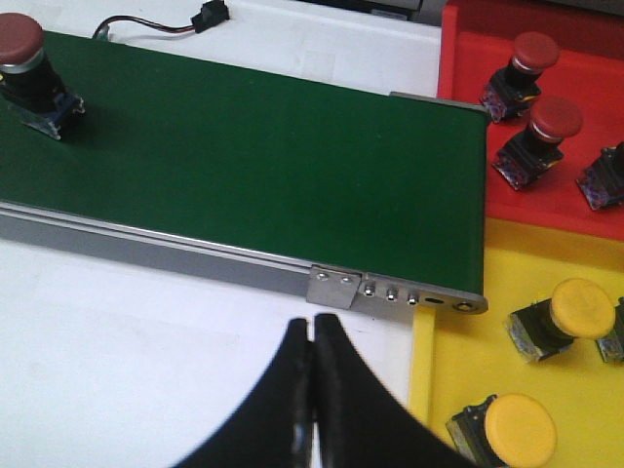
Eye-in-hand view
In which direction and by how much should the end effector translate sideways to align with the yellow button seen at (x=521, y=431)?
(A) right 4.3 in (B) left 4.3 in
(A) right 4.3 in
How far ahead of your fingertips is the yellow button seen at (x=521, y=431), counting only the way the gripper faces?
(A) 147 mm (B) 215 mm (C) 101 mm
(C) 101 mm
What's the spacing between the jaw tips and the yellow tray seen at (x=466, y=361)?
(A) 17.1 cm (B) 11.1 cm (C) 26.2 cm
(C) 26.2 cm
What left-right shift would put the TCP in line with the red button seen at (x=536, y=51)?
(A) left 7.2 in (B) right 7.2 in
(B) right 7.2 in
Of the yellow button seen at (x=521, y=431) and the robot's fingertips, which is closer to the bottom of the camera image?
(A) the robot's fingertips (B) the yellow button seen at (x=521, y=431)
(B) the yellow button seen at (x=521, y=431)
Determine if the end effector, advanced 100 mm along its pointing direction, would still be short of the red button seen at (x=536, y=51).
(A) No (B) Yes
(B) Yes
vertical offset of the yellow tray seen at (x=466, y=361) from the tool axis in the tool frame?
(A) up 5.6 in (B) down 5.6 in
(B) down 5.6 in
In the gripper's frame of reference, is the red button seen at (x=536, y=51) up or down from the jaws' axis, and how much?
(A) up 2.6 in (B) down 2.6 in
(A) up 2.6 in
